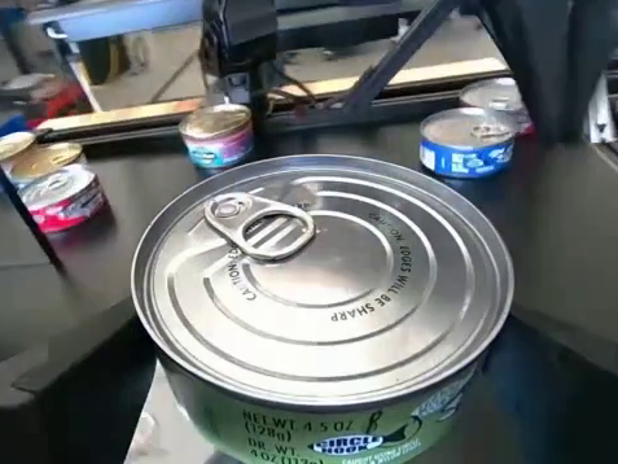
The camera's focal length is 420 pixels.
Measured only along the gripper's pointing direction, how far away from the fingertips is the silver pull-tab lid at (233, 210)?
Approximately 1.1 cm

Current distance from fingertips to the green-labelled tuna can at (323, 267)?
Approximately 1.8 cm

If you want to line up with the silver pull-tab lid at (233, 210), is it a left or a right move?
Left

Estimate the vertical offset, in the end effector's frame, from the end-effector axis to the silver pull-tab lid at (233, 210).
Up 2.3 cm

